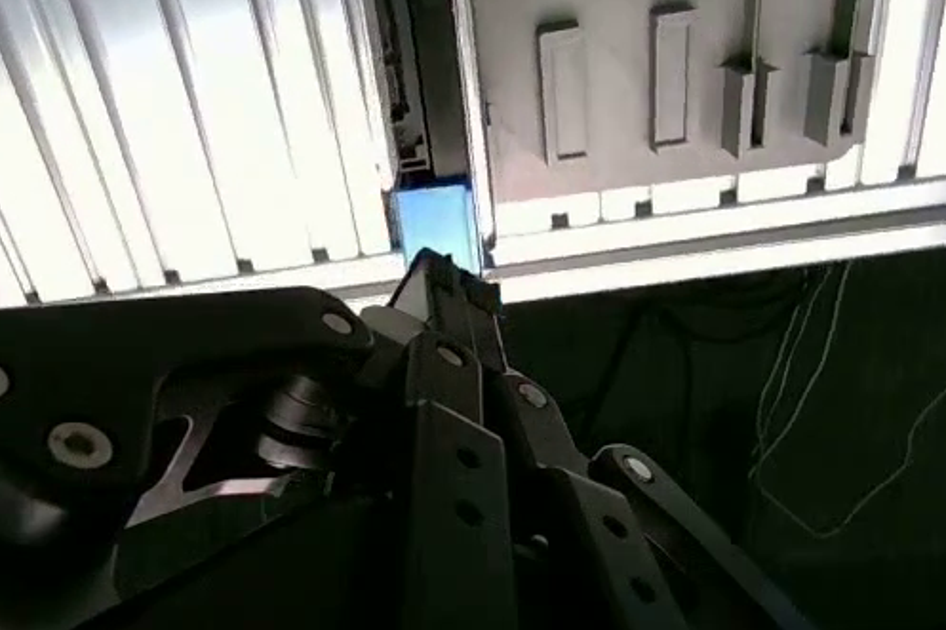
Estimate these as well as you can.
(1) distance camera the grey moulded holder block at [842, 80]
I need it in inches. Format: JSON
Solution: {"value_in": 11.8}
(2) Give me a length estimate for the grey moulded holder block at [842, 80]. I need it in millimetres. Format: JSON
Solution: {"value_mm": 34}
